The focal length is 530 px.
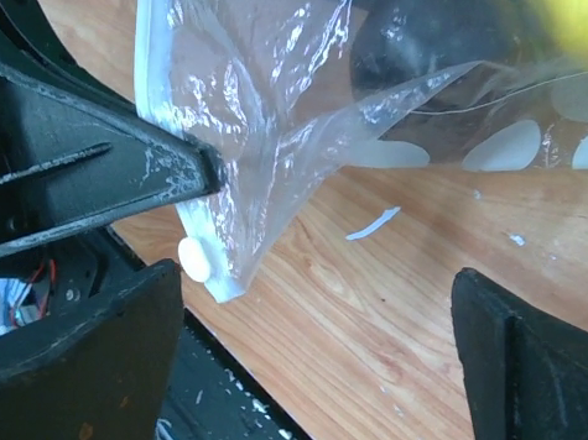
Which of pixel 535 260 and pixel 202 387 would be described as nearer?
pixel 535 260

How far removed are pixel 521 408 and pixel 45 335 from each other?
0.084 m

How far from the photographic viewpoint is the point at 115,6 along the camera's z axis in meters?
0.455

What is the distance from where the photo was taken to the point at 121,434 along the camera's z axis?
110 mm

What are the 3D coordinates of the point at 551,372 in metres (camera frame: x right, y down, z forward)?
(0.038, 0.023, 0.076)

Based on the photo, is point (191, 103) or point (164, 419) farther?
point (164, 419)

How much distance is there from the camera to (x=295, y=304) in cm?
28.6

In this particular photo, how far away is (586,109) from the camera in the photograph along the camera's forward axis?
0.176 metres

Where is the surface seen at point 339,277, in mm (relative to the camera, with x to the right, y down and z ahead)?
(24, 29, 268)

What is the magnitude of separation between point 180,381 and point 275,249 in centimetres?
11.4

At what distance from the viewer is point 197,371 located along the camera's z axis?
1.093ft

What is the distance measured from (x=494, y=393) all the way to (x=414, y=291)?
13.5cm

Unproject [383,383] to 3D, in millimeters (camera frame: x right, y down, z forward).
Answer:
(42, 76, 245)

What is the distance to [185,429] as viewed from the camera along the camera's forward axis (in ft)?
1.099

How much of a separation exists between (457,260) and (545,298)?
1.58 inches

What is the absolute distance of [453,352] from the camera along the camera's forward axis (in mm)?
223

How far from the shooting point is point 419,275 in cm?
23.8

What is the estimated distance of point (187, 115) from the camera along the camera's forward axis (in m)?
0.162

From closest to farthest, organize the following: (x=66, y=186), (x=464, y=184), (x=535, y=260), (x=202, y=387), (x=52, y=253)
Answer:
(x=66, y=186) → (x=535, y=260) → (x=464, y=184) → (x=202, y=387) → (x=52, y=253)

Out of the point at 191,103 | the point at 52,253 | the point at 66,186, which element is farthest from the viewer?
the point at 52,253

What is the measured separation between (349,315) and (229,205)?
0.117m

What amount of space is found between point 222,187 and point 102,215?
4.3 cm

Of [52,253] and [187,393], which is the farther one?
[52,253]
